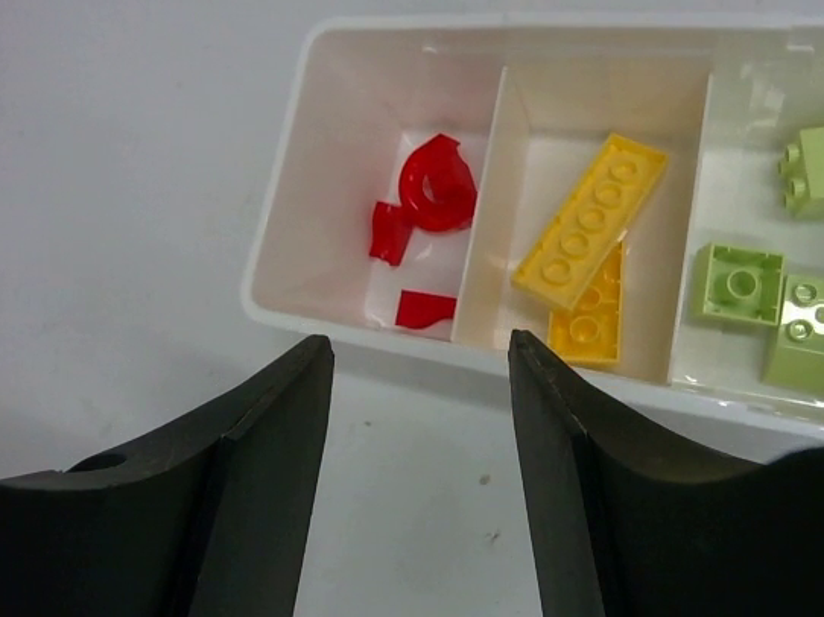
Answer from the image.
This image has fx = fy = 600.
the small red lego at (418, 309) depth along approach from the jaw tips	4.2 in
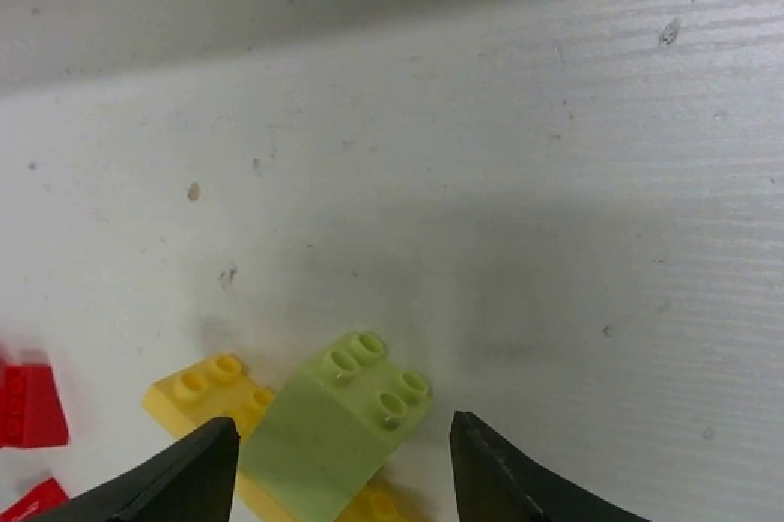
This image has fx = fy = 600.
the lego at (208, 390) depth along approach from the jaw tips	0.8 in
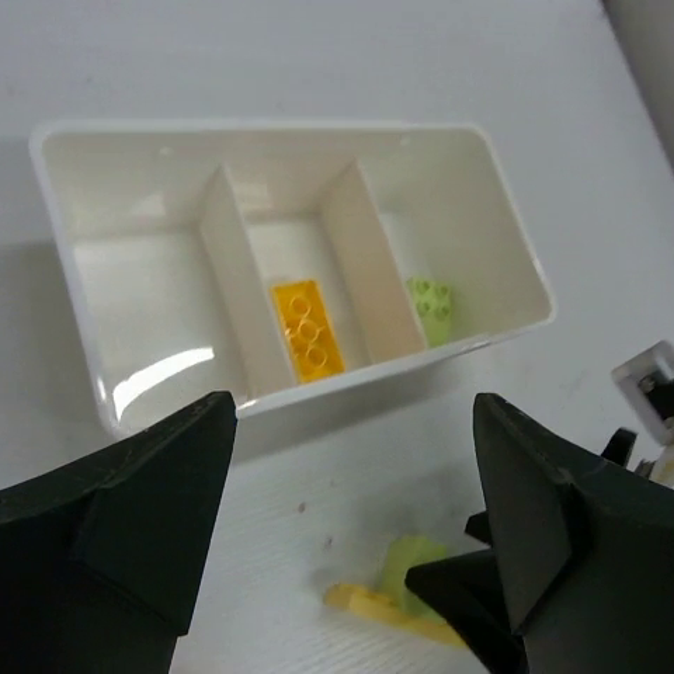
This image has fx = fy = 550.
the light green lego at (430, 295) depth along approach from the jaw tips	7.6 in
